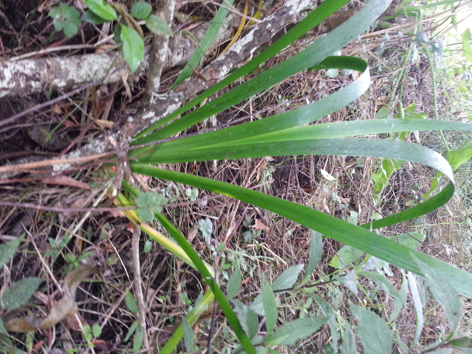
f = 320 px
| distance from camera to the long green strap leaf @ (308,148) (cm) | 42 |
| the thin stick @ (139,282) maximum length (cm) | 21 |
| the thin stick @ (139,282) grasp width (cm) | 1 |
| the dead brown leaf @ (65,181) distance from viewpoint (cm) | 50 |
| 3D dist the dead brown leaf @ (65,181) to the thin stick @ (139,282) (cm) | 20 |
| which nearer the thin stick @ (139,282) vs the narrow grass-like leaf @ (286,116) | narrow grass-like leaf |
